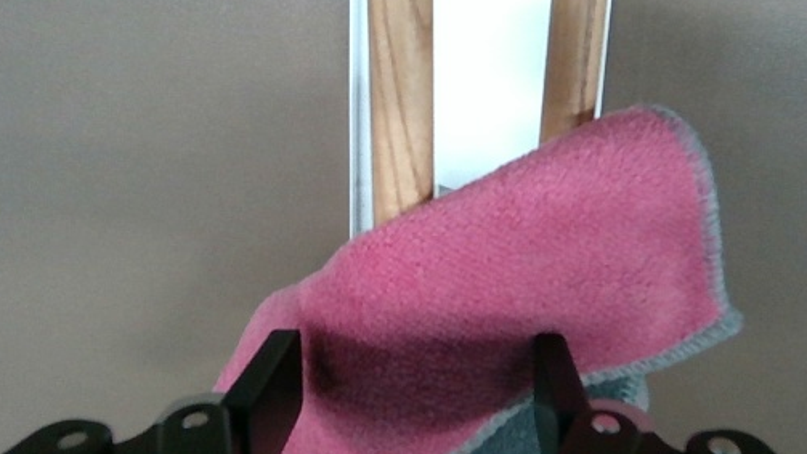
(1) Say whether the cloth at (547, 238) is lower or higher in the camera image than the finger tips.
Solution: Higher.
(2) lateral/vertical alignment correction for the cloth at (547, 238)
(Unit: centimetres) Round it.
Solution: Right by 3 centimeters / up by 4 centimeters.
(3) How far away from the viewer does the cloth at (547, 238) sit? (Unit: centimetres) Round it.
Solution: Approx. 15 centimeters.
